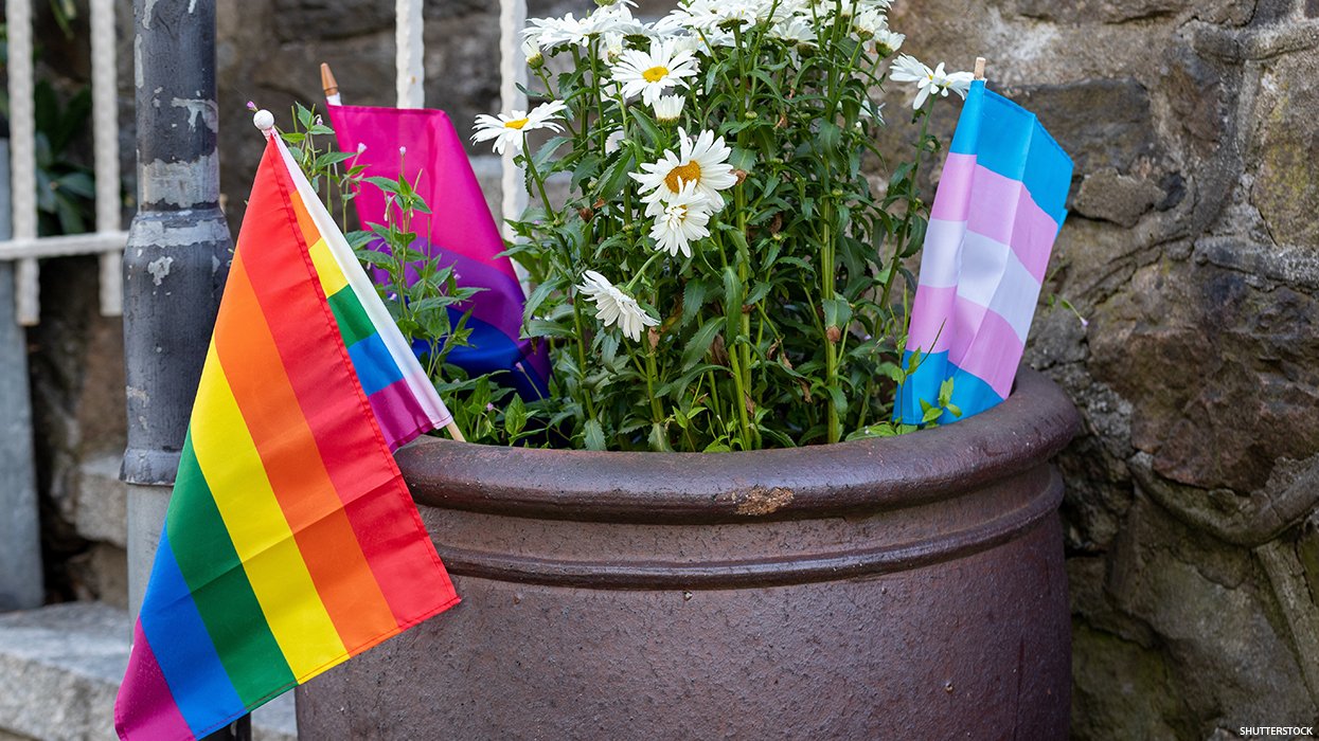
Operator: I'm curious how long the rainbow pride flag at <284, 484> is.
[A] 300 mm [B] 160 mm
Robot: [A] 300 mm
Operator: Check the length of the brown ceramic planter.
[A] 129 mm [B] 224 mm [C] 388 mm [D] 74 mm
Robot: [C] 388 mm
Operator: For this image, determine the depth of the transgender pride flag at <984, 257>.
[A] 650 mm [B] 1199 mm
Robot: [B] 1199 mm
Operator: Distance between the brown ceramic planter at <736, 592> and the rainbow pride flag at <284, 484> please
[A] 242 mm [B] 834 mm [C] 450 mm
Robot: [A] 242 mm
